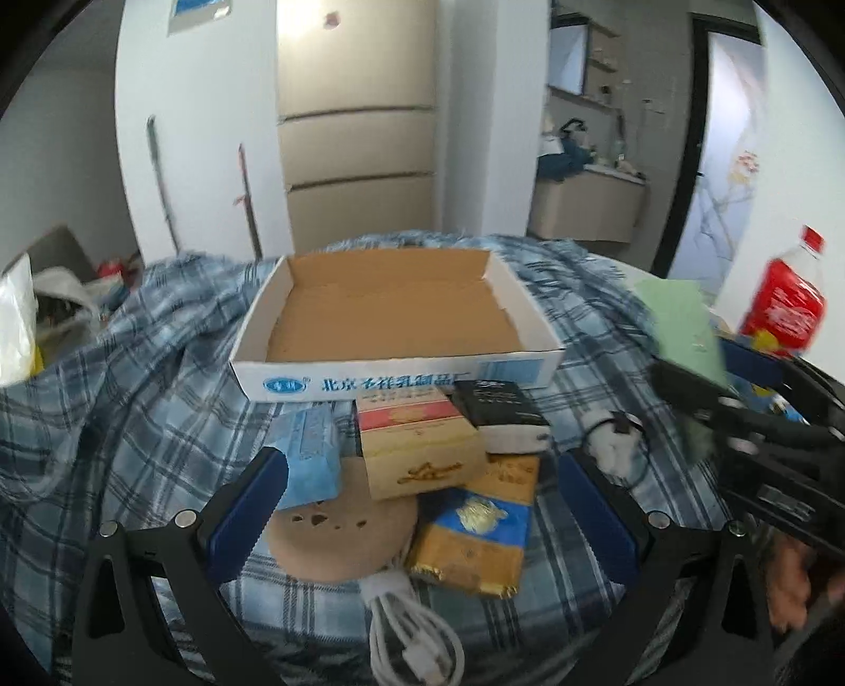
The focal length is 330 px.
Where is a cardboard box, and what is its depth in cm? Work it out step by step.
Location: (418, 441)
Edge pixels: (362, 448), (474, 427)
Span in pixels = √((474 − 362)² + (448 − 427)²) = 114 px
Real span ≈ 5.6 cm
Distance from the camera = focal length × real span ÷ span in pixels = 330 × 5.6 ÷ 114 = 16.2 cm
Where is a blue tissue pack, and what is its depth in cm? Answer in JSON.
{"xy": [303, 434], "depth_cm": 16.4}
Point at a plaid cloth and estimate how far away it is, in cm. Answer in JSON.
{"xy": [174, 425], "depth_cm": 17.6}
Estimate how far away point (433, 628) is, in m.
0.102
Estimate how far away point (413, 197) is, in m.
1.075
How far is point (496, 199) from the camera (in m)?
1.252
